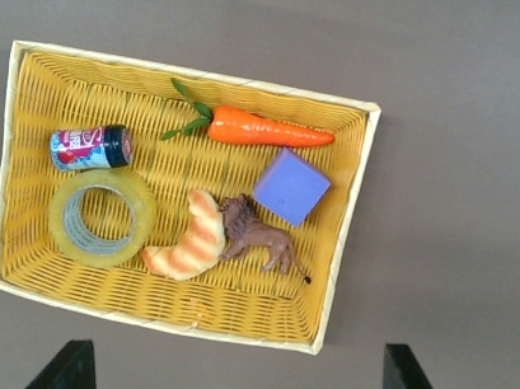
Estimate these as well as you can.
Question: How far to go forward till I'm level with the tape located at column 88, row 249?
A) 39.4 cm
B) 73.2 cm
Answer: A

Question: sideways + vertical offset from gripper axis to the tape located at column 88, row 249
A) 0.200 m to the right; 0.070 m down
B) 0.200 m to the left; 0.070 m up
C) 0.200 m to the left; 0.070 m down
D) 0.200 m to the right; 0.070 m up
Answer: C

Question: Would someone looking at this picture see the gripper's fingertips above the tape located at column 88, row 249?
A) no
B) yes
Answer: A

